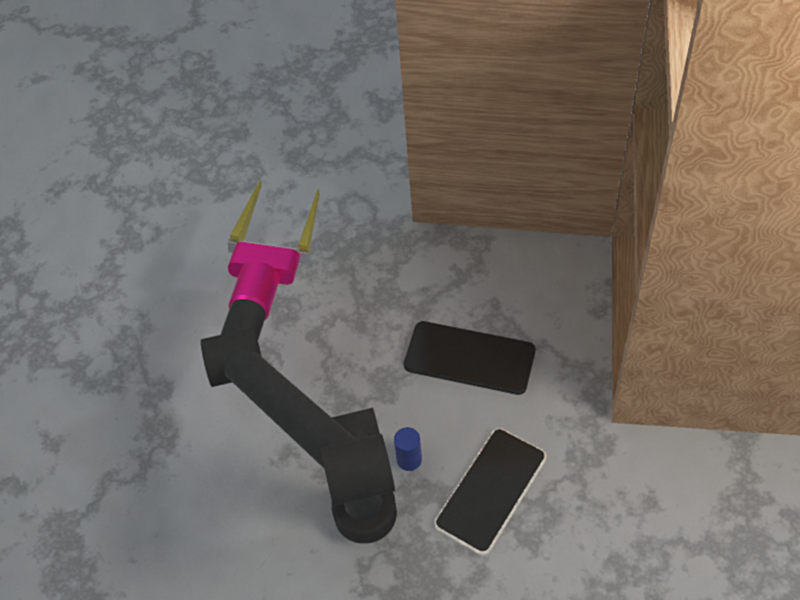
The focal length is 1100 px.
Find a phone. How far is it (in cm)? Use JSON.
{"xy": [470, 357], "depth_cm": 137.4}
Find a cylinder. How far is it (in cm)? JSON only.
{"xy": [408, 448], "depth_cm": 125.6}
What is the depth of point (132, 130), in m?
1.641
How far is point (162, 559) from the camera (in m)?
1.255
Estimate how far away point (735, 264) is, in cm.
103.8
